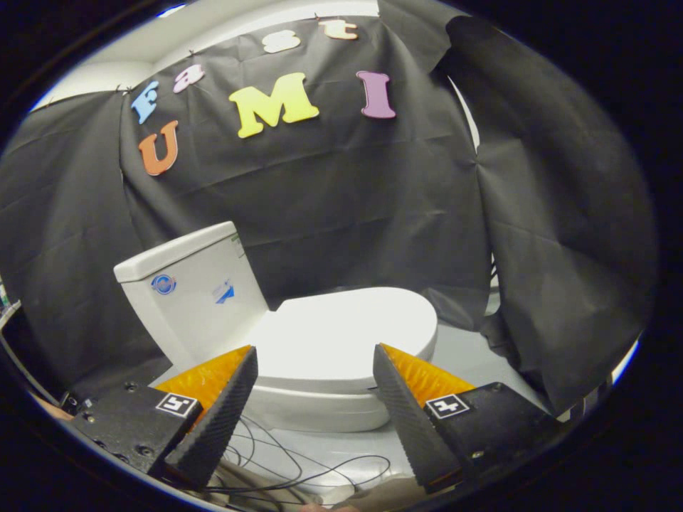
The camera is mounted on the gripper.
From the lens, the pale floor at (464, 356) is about 31.2in away.
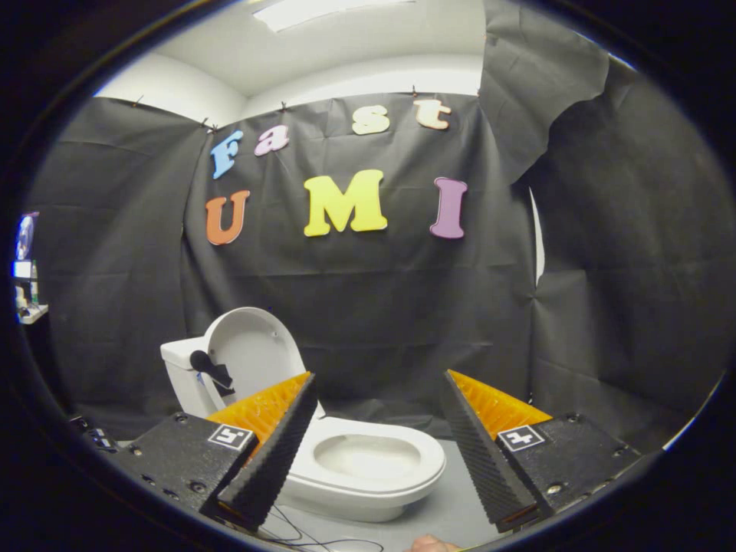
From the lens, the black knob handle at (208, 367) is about 15.4in away.
